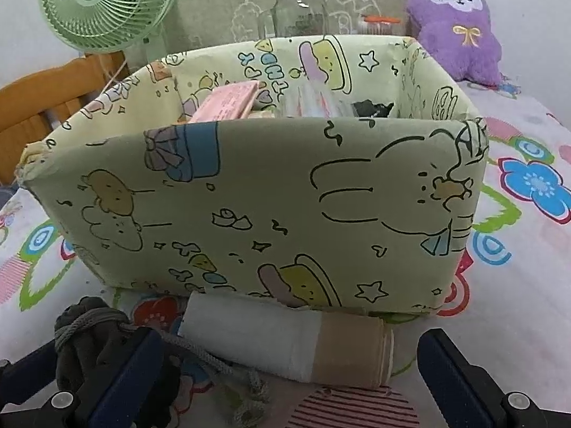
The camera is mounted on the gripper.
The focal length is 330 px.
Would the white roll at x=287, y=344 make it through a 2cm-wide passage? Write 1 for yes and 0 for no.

0

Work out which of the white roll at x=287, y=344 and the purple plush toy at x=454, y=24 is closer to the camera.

the white roll

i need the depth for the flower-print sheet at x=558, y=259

15.3cm

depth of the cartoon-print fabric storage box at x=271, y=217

11.3cm

